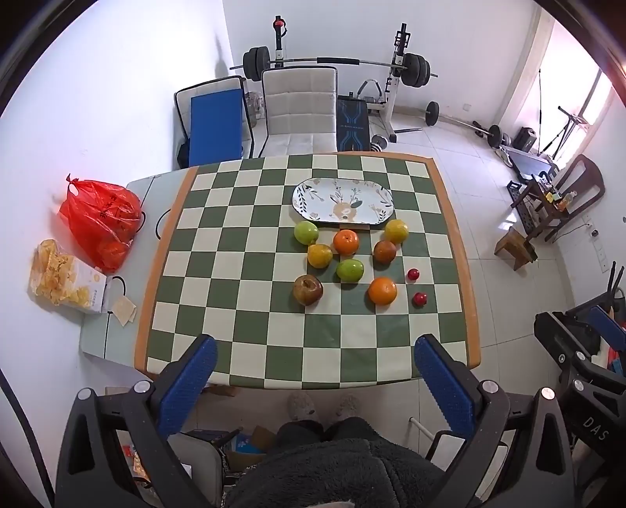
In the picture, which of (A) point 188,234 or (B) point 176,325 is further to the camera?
(A) point 188,234

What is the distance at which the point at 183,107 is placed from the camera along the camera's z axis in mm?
982

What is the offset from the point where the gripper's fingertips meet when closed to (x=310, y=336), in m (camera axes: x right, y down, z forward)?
(-0.008, 0.119, 0.372)

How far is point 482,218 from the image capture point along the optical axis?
60.33 inches

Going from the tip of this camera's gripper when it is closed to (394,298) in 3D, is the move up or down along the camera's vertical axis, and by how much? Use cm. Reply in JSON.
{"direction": "down", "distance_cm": 3.8}

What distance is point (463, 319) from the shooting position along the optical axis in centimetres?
50.6

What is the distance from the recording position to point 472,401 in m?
0.062

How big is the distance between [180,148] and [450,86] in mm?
2607

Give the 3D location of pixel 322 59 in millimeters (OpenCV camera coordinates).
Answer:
(59, -1625, 1374)

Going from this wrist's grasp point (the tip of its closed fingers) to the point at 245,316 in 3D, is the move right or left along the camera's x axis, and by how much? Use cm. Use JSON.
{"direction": "left", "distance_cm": 15.6}

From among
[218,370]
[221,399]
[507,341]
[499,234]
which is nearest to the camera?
[218,370]

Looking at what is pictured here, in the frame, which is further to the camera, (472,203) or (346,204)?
(472,203)

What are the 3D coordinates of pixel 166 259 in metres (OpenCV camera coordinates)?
(-0.419, -0.017, 0.584)

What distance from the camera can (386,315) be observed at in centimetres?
51.9

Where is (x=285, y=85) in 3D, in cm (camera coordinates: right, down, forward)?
(-15.7, -94.9, 99.8)

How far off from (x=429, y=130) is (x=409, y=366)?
8.097ft

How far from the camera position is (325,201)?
2.113ft

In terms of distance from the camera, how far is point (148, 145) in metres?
0.829

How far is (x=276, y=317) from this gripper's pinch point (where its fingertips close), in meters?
0.407

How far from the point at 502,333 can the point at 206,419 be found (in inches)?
71.90

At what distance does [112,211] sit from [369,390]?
1.306 metres

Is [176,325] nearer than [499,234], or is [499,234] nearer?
[176,325]

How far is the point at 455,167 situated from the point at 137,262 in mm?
2332

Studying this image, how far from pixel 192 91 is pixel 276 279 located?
1.195 m

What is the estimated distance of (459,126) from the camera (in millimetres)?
2126

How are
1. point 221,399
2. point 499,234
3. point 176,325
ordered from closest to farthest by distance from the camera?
point 176,325 < point 221,399 < point 499,234

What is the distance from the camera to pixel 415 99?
196.2cm
